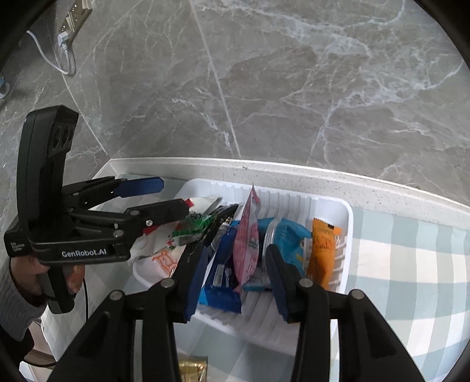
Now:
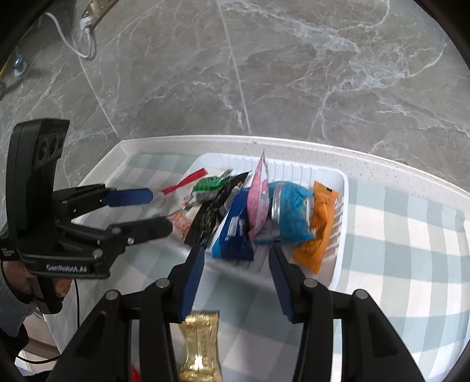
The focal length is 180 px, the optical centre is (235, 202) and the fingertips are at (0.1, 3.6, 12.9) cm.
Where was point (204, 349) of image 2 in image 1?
out of view
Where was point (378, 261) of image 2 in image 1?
[380, 304]
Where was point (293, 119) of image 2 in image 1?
[289, 141]
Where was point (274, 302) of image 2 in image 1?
[264, 352]
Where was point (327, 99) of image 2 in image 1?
[331, 117]
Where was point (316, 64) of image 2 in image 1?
[317, 72]
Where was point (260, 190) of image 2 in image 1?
[248, 236]
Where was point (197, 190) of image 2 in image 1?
[178, 235]
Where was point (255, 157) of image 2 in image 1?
[246, 185]
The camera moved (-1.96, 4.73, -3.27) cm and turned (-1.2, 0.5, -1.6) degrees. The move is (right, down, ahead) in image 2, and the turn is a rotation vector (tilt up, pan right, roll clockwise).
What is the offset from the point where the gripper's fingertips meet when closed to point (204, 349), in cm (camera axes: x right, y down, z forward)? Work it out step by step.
Match in image 1: out of view, so can't triangulate
Depth ≈ 14.7 cm
Right of the camera ≈ -3.4 cm
Down from the camera ≈ 16.2 cm
Offset = (right, down, depth) − fingertips = (-3.4, 16.2, 14.7) − (0.1, 3.6, 12.9) = (-3.5, 12.6, 1.8) cm
Between the fingers? no
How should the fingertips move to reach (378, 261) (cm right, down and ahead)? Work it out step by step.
Match in image 1: (380, 304)
Lens distortion: too large to triangulate
Depth ≈ 17.6 cm
Right of the camera ≈ 19.3 cm
Down from the camera ≈ 7.9 cm
Offset = (right, down, depth) − fingertips = (19.3, 7.9, 17.6) − (0.1, 3.6, 12.9) = (19.2, 4.3, 4.7) cm
Between the fingers? no
